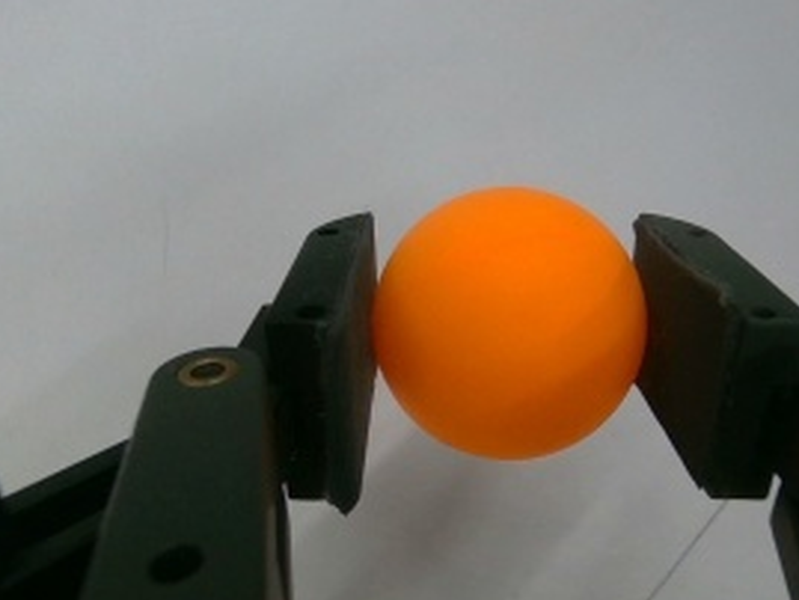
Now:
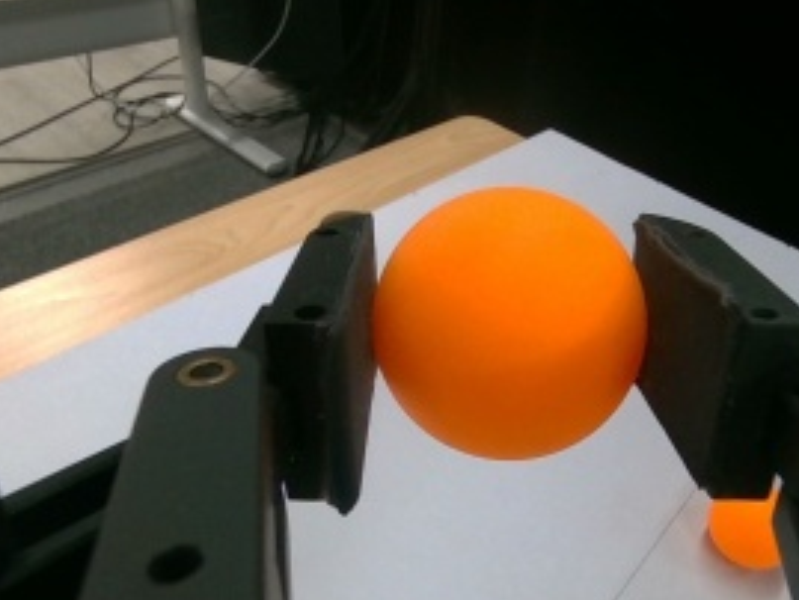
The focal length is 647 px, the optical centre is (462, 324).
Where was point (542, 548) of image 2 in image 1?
hidden
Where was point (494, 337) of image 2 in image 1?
moved
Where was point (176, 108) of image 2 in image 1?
out of view
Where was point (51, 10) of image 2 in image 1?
out of view
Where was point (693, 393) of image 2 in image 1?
on the gripper
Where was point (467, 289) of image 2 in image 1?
moved
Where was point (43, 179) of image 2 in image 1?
out of view
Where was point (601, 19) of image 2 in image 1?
out of view
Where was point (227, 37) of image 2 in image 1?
out of view
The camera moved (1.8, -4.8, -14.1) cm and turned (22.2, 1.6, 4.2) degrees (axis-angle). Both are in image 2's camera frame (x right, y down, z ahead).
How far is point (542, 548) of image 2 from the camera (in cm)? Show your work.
In image 1: hidden, so can't triangulate
Depth: about 30.5 cm
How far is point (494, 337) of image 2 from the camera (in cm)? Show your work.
In image 1: it moved, so can't triangulate
Depth: about 9.7 cm
